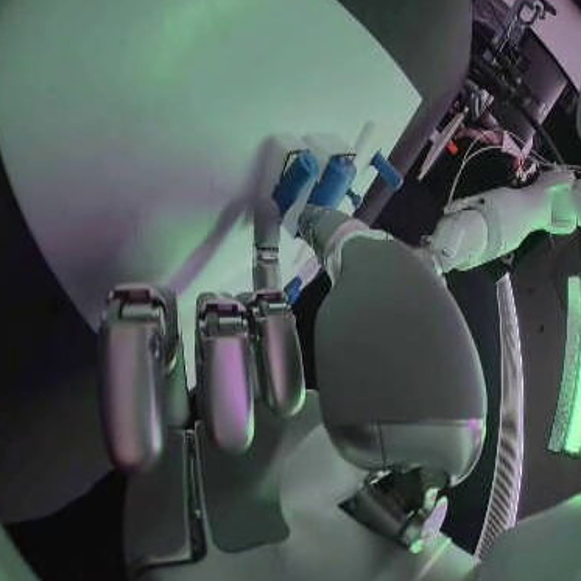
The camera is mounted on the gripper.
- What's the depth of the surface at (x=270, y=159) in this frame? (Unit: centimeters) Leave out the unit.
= 10.9
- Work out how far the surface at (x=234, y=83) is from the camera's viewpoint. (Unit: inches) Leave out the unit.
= 2.5
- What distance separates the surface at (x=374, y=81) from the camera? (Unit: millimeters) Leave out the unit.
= 119
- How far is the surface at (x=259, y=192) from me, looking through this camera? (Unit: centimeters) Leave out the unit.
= 12.3
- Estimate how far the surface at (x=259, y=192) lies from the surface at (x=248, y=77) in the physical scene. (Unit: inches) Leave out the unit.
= 2.4
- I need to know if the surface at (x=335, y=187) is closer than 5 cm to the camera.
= No
